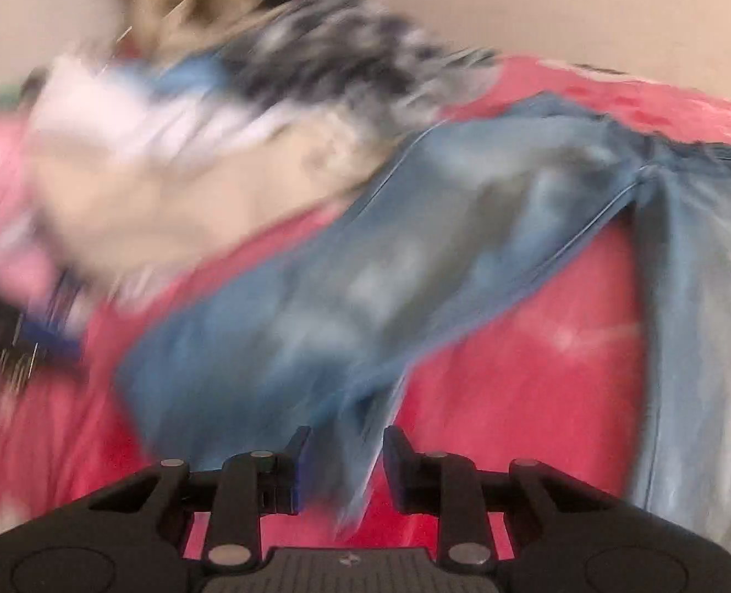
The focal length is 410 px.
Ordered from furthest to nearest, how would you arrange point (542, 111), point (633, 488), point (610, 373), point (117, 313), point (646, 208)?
point (542, 111) > point (117, 313) > point (646, 208) > point (610, 373) > point (633, 488)

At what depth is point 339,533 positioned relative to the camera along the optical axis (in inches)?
7.48

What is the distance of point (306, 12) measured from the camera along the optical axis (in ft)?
1.410

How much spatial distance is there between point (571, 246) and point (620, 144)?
18.7 cm

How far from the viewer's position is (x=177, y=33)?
15.70 inches

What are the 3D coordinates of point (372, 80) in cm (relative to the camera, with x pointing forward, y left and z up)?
(41.8, -1.0, 24.6)

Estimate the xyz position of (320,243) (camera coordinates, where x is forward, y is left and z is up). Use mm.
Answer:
(350, 38, 46)

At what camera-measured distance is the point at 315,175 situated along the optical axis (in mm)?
396

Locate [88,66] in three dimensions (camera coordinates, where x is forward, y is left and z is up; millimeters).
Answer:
(328, 304, 271)

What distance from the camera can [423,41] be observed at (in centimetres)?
52.7

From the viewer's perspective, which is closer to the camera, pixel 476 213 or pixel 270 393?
pixel 270 393

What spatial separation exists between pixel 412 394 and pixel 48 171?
43.9cm

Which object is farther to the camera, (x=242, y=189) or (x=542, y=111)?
(x=542, y=111)

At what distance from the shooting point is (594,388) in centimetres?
22.6

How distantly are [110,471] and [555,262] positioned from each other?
1.208ft

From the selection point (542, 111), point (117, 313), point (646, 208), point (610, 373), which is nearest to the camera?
point (610, 373)

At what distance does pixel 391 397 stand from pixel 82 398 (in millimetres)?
265

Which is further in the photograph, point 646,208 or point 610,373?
point 646,208

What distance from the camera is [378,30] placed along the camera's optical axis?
0.452 meters

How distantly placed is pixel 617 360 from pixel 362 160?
0.994 ft

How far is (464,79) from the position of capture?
56.2 cm

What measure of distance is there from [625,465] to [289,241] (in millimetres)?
317

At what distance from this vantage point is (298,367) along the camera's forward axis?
0.823 ft
